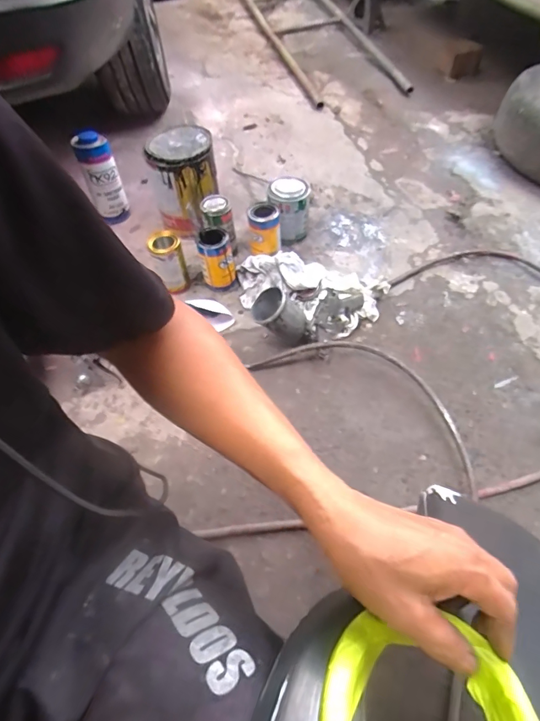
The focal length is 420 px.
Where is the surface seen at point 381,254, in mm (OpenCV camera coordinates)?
(277, -263, 1018)

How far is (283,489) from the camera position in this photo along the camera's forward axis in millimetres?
311

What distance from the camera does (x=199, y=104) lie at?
1.533m

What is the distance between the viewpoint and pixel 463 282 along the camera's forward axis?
0.947 meters

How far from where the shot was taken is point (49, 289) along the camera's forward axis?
25.6 centimetres

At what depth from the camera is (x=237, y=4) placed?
7.272ft

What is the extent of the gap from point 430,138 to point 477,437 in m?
1.111

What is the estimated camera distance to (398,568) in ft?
0.877

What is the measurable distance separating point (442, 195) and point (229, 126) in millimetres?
777

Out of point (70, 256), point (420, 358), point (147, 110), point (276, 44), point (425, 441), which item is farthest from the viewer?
point (276, 44)

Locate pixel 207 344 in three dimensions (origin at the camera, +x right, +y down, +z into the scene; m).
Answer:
(-0.051, -0.014, 0.352)

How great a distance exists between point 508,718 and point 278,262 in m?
0.809

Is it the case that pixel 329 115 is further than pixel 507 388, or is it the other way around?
pixel 329 115

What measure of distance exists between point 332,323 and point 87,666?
69.0 cm

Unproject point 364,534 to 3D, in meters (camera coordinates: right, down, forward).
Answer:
(0.063, 0.115, 0.281)

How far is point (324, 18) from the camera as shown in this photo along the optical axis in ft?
6.567

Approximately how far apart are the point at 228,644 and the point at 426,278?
0.867 m

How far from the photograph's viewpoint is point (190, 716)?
0.257 m

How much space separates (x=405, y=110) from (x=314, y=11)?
1058 millimetres

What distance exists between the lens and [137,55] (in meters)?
1.172

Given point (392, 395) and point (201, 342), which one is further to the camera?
point (392, 395)

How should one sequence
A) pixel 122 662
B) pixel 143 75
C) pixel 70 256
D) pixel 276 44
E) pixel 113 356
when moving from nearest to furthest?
1. pixel 70 256
2. pixel 122 662
3. pixel 113 356
4. pixel 143 75
5. pixel 276 44

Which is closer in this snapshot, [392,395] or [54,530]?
[54,530]
